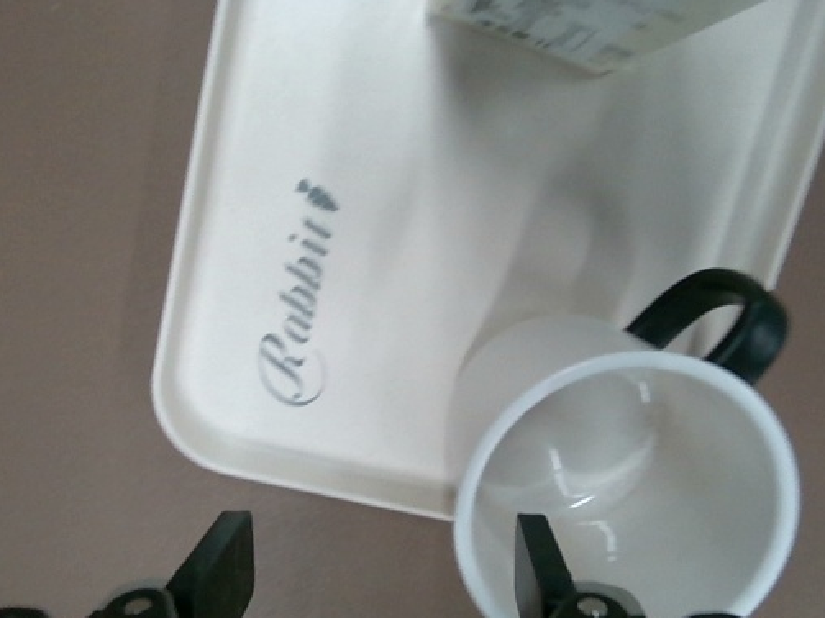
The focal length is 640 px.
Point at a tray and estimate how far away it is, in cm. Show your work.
Location: (410, 184)
Endpoints: (192, 153), (782, 256)
Size in the image = √((782 − 192)² + (256 − 153)²) = 599 px
Physical size ≈ 22.4 cm
Distance from the camera = focal length × physical size / size in the image = 640 × 22.4 / 599 = 23.9 cm
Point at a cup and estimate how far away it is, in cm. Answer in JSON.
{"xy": [651, 454], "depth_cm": 25.9}
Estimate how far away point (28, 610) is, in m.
0.109
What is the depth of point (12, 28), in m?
0.227
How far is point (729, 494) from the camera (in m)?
0.205
